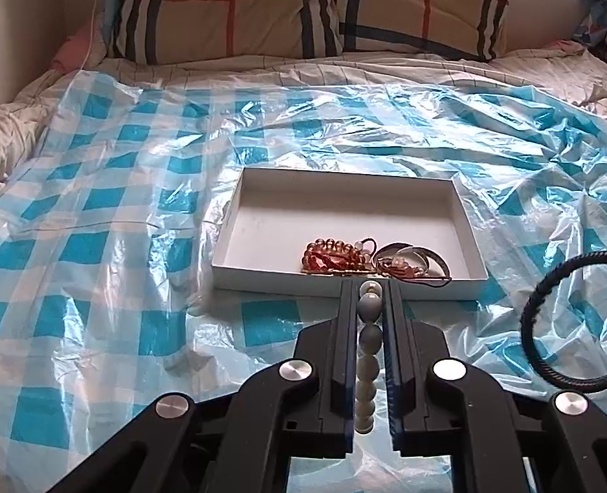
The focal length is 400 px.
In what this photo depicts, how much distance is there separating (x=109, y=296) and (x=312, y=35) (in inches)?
34.41

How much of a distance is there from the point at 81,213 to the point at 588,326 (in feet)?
2.093

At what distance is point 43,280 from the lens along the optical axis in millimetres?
382

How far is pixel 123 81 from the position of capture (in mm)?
886

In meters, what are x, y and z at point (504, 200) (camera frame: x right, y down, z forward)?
(0.274, -0.058, 0.495)

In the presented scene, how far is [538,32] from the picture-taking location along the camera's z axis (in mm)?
1125

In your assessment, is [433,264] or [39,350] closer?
[39,350]

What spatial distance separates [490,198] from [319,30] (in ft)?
2.392

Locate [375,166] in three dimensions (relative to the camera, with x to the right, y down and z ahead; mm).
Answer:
(113, -127, 619)

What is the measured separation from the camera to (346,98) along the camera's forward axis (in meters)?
0.832

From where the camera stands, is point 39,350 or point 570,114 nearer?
point 39,350

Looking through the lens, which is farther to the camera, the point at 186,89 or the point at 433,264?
the point at 186,89

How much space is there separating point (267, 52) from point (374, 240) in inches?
28.67

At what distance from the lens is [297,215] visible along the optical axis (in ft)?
1.692

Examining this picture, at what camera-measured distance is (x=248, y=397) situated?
7.6 cm

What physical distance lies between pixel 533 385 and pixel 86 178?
2.117 ft

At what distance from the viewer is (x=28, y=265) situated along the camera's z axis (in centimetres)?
40.0

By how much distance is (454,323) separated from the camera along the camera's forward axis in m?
0.389

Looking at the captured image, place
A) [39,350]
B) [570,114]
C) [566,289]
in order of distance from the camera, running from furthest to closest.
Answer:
[570,114], [566,289], [39,350]

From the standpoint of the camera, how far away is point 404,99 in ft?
2.752

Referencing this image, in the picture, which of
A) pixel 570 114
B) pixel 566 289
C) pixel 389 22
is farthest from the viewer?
pixel 389 22

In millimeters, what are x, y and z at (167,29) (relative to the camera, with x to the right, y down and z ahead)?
(-378, -547, 892)

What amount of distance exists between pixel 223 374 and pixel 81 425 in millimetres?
136
